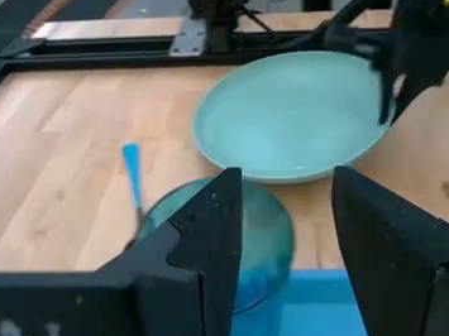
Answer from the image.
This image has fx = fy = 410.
Of the cup at <266, 246> and the plate at <292, 120>, the one the claw is nearest to is the cup.
